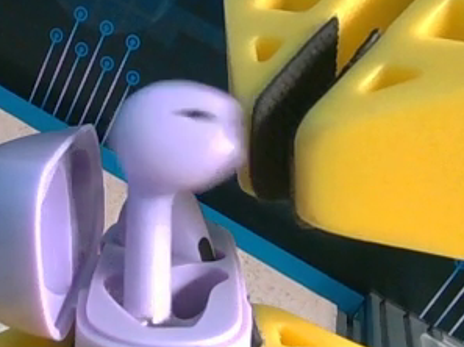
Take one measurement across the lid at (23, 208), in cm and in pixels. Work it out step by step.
Physical size ≈ 2.3 cm
Edge pixels: (23, 138), (23, 330)
Apparent size = 330 - 138 = 192 px
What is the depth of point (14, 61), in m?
0.78
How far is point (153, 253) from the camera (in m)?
0.07
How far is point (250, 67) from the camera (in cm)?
8.6
